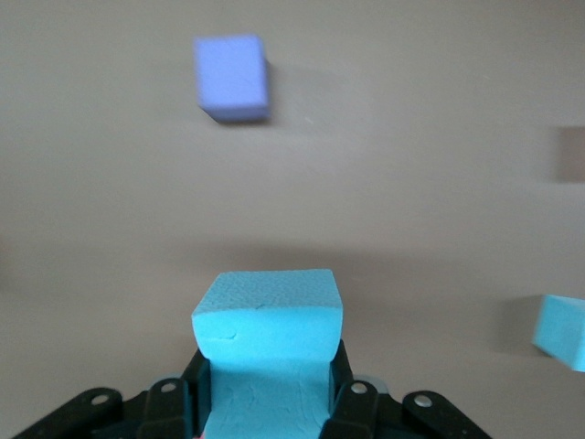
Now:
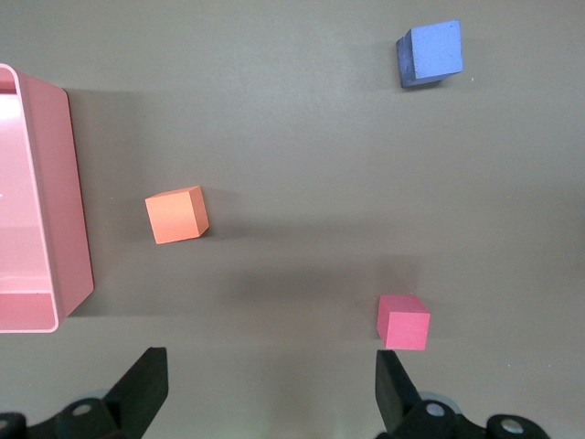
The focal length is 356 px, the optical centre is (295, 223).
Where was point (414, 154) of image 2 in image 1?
[230, 208]
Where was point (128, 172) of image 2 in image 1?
out of view
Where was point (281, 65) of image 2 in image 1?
[61, 74]
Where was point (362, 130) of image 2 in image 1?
[162, 169]
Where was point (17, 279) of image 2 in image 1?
out of view
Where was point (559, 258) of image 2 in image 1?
[424, 368]
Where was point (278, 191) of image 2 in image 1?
[48, 235]
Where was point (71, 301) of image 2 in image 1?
out of view
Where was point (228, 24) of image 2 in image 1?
out of view
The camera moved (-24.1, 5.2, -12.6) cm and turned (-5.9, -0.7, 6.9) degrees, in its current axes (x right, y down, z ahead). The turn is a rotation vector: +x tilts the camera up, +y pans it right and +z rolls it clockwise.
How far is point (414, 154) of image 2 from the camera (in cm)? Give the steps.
In image 1: (230, 208)
Lens distortion: small
Corrected for the turn = (230, 208) rotated by (5.9, 0.7, -6.9) degrees = (230, 179)
Disparity in x = 230 - 414 = -184 px
Pixels from centre = 230 - 295 = -65 px
Depth = (focal length × move right - pixels from centre × move ahead) / disparity = (356 × (-24.1) - (-65) × (-12.6)) / (-184) = (-8579.6 - 819) / (-184) = -9398.6 / (-184) = 51.1 cm
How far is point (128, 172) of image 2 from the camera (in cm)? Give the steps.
In image 1: out of view, so can't triangulate
Estimated depth ≈ 50.7 cm
